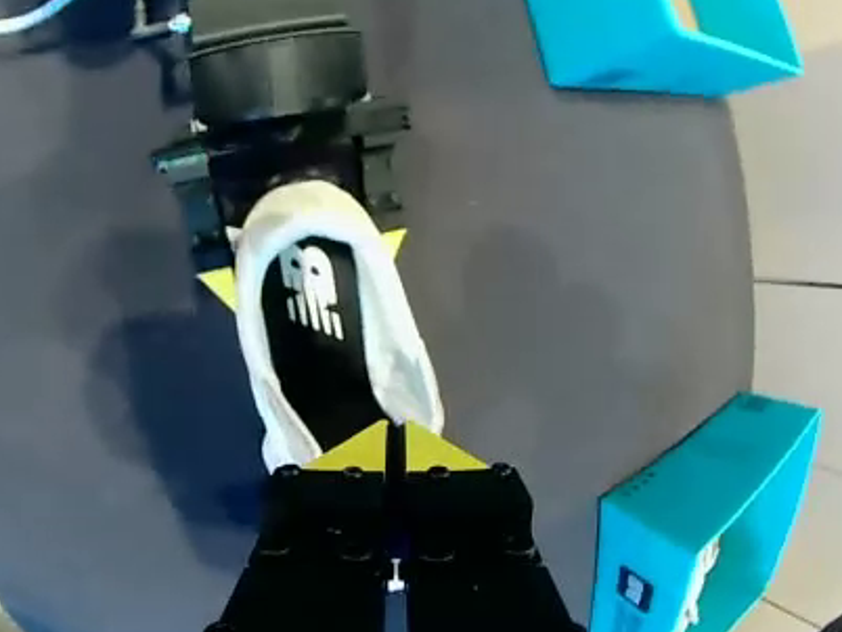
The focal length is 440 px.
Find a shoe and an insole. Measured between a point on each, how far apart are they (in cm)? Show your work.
Shoe: at (329, 337), depth ≈ 25.6 cm
Insole: at (311, 289), depth ≈ 25.1 cm
Difference in the image plane ≈ 3.1 cm
Depth difference = 25.6 - 25.1 = 0.5 cm
Straight-line distance = √(difference in the image plane² + depth difference²) = √(3.1² + 0.5²) = 3.1 cm
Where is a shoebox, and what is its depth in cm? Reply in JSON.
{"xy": [729, 484], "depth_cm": 31.1}
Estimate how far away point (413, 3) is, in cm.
30.6
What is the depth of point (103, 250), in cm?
24.5
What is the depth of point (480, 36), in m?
0.325
